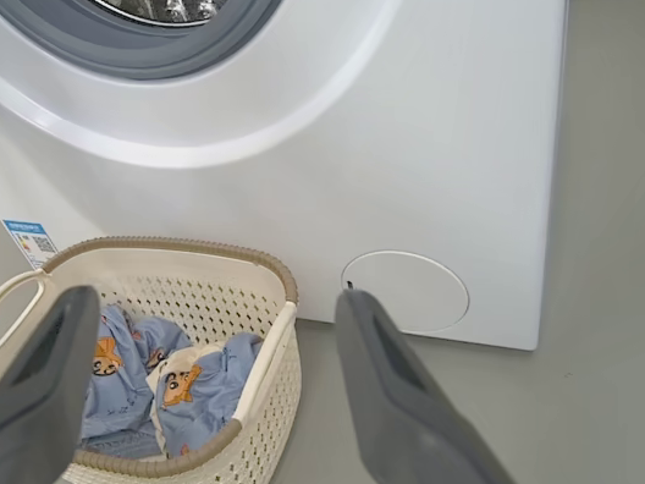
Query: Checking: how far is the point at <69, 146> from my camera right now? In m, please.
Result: 0.537
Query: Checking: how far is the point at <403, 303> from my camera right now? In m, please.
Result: 0.559
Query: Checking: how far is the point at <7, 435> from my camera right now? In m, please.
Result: 0.066
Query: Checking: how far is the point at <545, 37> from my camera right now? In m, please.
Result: 0.357
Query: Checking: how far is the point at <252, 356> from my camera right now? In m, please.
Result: 0.502
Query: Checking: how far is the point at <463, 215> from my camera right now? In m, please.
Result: 0.465
